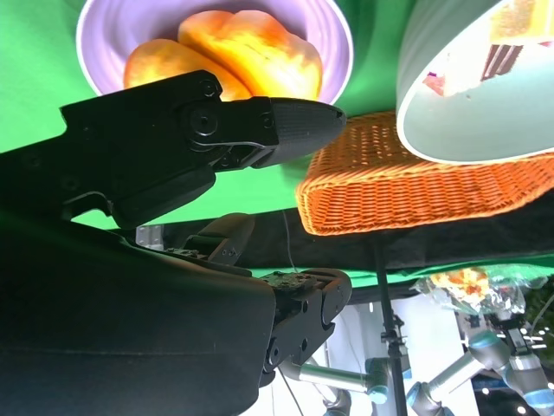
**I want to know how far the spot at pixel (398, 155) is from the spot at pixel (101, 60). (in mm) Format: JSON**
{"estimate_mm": 253}

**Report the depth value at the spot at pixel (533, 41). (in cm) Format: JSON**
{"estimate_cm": 19.7}

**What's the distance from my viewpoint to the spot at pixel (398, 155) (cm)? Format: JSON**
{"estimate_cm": 30.6}

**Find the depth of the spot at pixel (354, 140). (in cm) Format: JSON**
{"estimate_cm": 33.5}

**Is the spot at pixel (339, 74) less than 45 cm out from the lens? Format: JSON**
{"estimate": true}

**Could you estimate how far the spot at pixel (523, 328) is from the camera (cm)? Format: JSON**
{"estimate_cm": 97.7}

